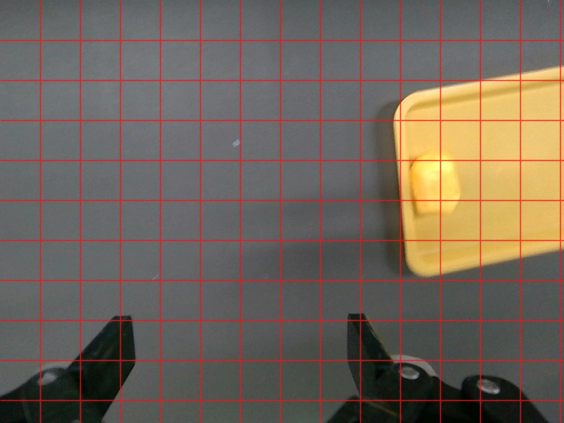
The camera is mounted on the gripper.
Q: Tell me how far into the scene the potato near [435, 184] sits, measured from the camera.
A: 48.1 cm
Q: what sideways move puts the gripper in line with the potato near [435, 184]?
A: 23.4 cm to the right
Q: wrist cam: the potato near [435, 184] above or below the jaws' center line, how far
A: 5.5 cm up
